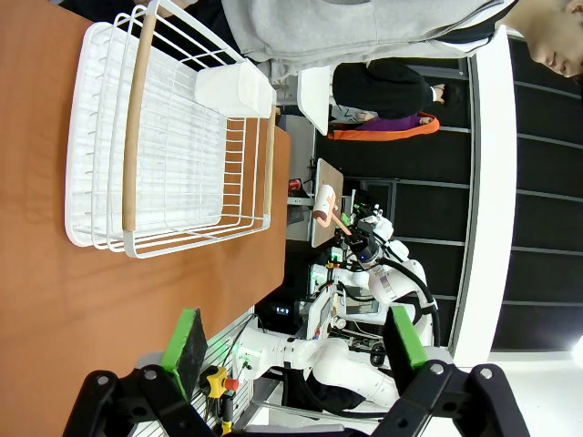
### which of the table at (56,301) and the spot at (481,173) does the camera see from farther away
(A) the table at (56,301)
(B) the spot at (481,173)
B

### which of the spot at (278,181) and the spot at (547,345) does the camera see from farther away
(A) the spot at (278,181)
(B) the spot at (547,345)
B

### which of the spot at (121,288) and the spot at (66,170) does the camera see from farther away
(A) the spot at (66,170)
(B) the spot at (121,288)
B

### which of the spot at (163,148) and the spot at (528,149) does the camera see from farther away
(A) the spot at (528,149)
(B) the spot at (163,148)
A

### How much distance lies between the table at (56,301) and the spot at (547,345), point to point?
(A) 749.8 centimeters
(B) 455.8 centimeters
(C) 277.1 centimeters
B

